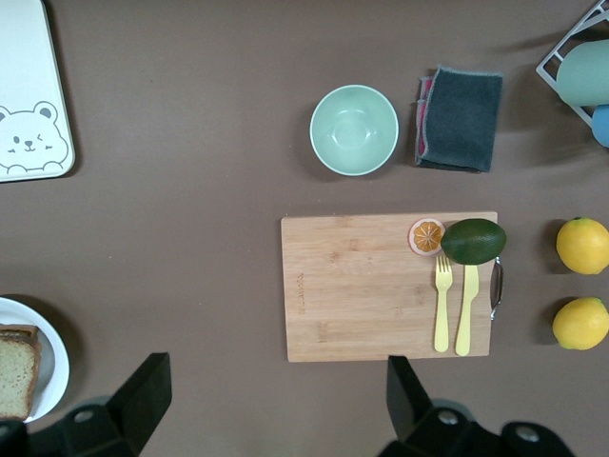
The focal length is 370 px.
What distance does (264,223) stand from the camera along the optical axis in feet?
1.897

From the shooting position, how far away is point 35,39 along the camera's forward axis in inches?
20.96

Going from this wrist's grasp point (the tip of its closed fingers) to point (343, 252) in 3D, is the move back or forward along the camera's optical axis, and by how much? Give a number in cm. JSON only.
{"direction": "forward", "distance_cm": 40.7}

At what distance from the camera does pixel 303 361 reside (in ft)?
1.985

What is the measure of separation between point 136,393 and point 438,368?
1.949 feet

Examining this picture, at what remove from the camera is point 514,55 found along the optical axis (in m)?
0.532

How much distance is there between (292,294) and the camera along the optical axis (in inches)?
22.97

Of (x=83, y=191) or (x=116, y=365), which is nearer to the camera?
(x=83, y=191)

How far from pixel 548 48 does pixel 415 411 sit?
0.614 m

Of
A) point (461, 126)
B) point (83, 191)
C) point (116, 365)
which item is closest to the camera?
point (461, 126)

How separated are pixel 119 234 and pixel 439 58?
0.558 metres

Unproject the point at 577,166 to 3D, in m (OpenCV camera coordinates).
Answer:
(0.412, -0.097, 0.556)

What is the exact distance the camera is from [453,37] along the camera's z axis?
52.9 cm

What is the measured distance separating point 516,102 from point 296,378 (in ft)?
1.822

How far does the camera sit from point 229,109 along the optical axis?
21.69 inches

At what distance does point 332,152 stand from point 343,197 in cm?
7.2

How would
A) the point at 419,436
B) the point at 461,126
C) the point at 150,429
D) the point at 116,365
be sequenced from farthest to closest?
the point at 116,365, the point at 461,126, the point at 150,429, the point at 419,436

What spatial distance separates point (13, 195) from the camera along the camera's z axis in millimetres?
576

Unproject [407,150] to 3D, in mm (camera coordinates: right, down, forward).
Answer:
(153, -120, 557)

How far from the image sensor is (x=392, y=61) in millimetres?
536

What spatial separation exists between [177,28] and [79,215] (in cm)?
32.5

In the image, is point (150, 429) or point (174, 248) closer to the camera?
point (150, 429)

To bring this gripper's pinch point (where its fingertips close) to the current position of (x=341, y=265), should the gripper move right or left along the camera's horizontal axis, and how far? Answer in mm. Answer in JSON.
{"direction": "right", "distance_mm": 64}

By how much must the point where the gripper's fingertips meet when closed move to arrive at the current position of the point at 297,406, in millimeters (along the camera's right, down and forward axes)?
(-6, 243, 466)

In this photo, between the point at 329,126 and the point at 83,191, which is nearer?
the point at 329,126

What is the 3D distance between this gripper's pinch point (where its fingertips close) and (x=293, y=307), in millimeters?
429

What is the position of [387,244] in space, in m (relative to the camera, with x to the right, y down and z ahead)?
(0.124, 0.022, 0.566)
